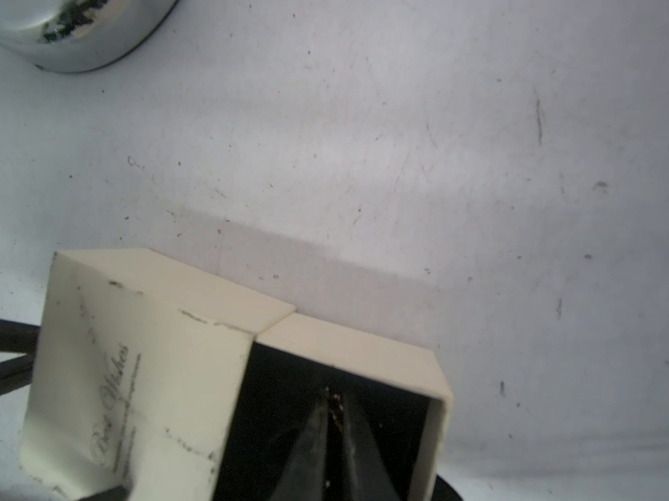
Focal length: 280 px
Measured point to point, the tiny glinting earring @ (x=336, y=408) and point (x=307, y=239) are 2 inches apart.
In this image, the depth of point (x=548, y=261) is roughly 4 inches.
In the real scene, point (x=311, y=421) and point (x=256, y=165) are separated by 4 inches, point to point.
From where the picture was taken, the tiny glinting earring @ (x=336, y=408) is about 4 inches away.
